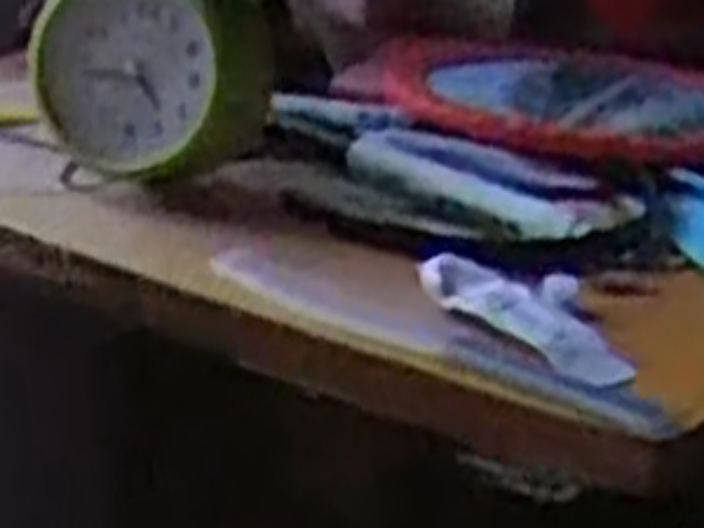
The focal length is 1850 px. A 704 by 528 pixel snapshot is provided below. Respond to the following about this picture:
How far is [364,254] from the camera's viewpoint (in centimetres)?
64.9

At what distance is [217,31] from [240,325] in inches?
4.57

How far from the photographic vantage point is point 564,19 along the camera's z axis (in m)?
0.93

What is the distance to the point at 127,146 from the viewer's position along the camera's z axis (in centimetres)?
70.2

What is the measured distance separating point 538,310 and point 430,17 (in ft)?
1.04

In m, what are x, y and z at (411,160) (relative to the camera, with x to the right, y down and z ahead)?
(0.023, -0.040, 0.720)

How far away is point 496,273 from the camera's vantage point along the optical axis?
624 mm

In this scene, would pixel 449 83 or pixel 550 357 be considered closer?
pixel 550 357

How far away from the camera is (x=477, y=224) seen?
673 mm

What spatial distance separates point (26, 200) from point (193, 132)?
68 millimetres

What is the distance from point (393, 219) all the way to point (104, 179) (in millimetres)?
113

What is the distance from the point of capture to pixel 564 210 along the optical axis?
0.69 meters

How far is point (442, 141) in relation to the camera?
74.3cm

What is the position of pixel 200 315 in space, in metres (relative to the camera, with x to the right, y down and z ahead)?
(-0.053, 0.018, 0.644)

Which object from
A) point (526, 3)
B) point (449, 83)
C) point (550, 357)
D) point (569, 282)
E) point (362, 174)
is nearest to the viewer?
point (550, 357)

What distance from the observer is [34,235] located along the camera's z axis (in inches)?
26.41

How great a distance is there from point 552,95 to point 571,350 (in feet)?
0.78

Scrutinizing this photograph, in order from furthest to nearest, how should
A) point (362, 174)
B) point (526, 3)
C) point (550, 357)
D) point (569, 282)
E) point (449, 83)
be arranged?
1. point (526, 3)
2. point (449, 83)
3. point (362, 174)
4. point (569, 282)
5. point (550, 357)

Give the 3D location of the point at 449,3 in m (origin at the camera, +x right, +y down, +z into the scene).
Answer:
(0.046, -0.124, 0.897)

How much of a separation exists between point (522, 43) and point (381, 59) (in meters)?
0.09

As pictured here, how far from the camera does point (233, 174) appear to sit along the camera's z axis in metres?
0.71

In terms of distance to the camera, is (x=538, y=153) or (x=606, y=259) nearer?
(x=606, y=259)

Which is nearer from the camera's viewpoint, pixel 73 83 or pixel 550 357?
pixel 550 357
